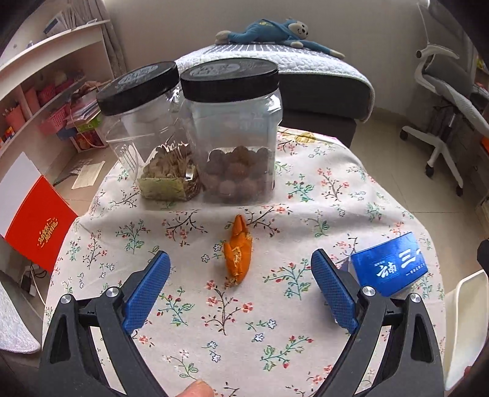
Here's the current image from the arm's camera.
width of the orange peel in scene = 3 cm
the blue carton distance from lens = 13 cm
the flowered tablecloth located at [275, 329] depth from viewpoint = 15 cm
